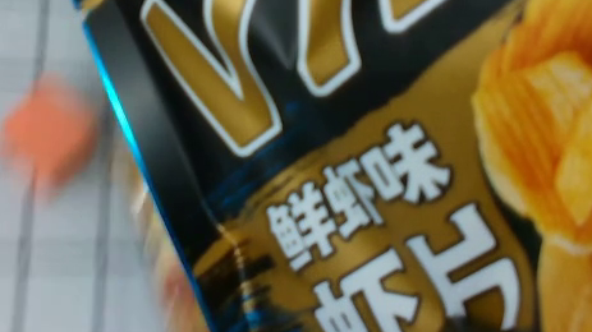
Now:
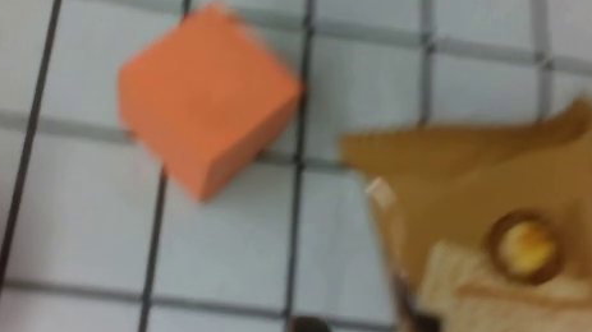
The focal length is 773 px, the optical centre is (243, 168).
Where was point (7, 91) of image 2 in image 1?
out of view
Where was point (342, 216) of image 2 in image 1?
[117, 207]
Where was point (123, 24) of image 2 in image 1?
out of view
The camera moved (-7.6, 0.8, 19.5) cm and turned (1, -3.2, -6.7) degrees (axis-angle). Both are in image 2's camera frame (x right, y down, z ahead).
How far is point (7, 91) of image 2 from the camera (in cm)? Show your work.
Same point in image 1: out of view, so can't triangulate
Depth ≈ 22.0 cm
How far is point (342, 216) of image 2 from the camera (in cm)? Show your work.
Same point in image 1: (117, 207)
Lens distortion: small
Corrected for the turn = (117, 207) rotated by (-1, 3.2, 6.7) degrees = (156, 208)
Disparity in x = 156 - 342 = -186 px
Pixels from centre = 156 - 243 = -87 px
Depth = (focal length · move right - pixels from centre · move ahead) / disparity = (773 · (-7.6) - (-87) · 19.5) / (-186) = (-5874.8 - (-1696.5)) / (-186) = -4178.3 / (-186) = 22.5 cm
